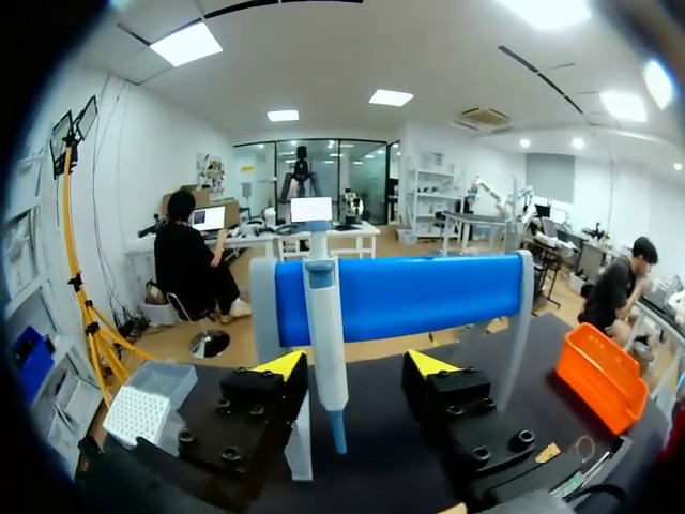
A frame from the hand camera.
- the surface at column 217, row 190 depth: 12.8ft
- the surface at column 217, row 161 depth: 12.3ft
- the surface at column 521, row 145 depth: 11.8ft
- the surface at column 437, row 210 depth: 14.9ft
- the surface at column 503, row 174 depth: 14.6ft
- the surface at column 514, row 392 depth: 1.0ft
